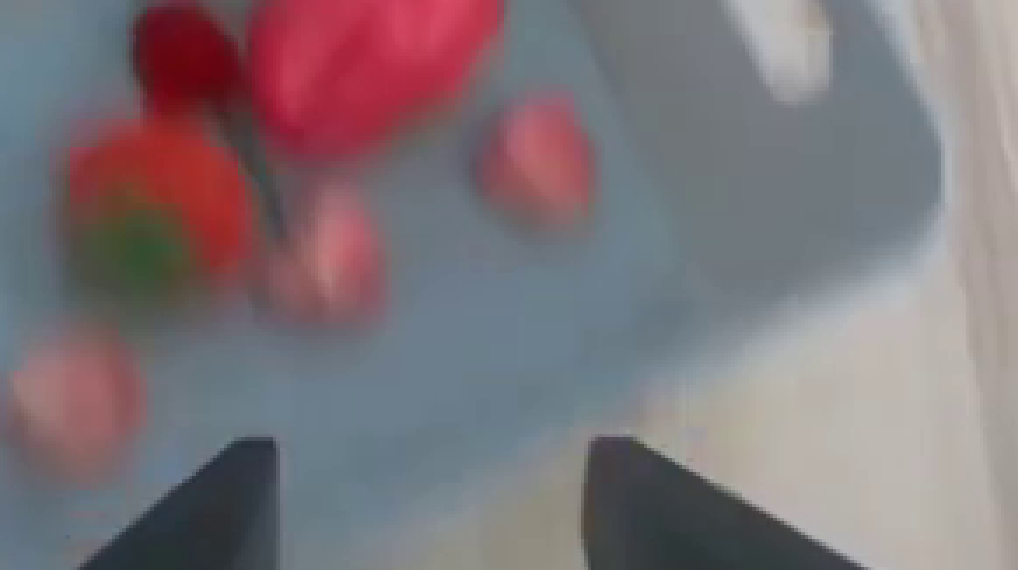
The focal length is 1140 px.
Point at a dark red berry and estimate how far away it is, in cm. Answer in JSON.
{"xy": [183, 43], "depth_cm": 22.7}
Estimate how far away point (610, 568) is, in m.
0.097
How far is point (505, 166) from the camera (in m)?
0.259
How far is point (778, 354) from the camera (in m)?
0.291
